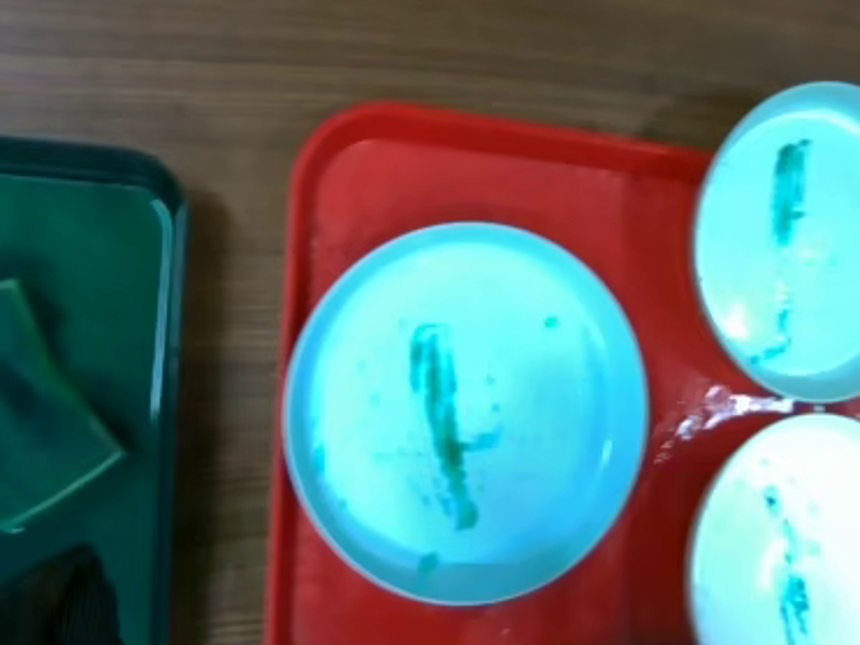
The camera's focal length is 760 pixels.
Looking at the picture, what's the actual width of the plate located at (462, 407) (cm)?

Roughly 18.8 cm

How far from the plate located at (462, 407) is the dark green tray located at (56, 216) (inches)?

Roughly 8.0 in

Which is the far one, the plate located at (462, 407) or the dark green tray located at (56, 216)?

The plate

